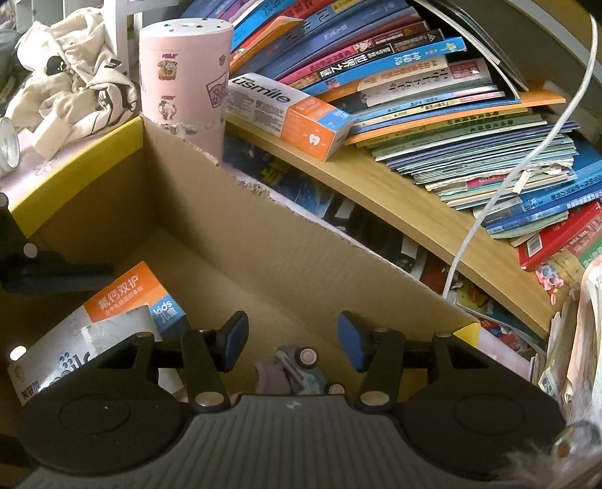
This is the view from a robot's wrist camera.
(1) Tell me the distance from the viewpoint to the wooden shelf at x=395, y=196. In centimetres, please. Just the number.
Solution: 28.1
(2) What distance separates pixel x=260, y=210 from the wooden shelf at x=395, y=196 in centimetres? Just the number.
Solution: 18.7
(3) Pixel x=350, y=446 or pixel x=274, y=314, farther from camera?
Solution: pixel x=274, y=314
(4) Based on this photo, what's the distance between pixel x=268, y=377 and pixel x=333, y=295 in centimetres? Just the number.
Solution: 6.6
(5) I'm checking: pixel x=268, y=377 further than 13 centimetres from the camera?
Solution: Yes.
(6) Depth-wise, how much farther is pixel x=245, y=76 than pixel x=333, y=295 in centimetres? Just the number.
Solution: 12.6
